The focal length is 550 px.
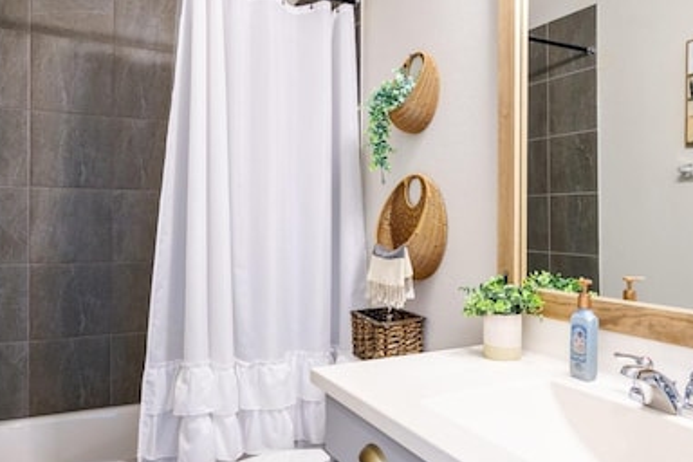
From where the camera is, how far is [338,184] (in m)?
2.13

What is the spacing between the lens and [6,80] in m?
2.43

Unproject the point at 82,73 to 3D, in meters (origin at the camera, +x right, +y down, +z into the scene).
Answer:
(-1.19, -0.71, 2.56)

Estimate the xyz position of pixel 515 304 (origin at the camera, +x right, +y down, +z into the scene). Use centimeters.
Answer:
(40, 18, 130)

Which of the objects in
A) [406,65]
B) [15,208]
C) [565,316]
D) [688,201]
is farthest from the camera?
[15,208]

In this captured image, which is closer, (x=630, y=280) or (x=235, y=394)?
(x=630, y=280)

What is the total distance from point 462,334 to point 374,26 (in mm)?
1204

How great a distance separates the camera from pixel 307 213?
203 centimetres

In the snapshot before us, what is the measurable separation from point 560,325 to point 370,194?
1.00 m

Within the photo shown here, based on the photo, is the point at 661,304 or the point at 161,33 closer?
the point at 661,304

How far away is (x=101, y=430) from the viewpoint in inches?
97.1

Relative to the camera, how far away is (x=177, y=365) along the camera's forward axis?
188 centimetres

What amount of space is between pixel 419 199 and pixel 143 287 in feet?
5.09

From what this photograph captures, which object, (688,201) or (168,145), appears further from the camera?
(168,145)

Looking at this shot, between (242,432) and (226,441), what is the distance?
0.07 meters

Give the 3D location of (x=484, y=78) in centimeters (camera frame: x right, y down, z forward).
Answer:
(38, -42, 154)

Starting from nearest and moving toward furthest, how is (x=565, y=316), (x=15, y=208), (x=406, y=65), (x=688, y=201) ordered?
(x=688, y=201) < (x=565, y=316) < (x=406, y=65) < (x=15, y=208)

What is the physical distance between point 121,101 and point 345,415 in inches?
82.1

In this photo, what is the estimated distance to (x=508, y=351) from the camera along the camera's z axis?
4.23ft

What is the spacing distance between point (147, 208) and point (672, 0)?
7.47ft

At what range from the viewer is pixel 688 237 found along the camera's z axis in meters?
1.03

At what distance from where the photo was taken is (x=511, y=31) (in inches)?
55.7

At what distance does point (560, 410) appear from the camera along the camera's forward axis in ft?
3.54
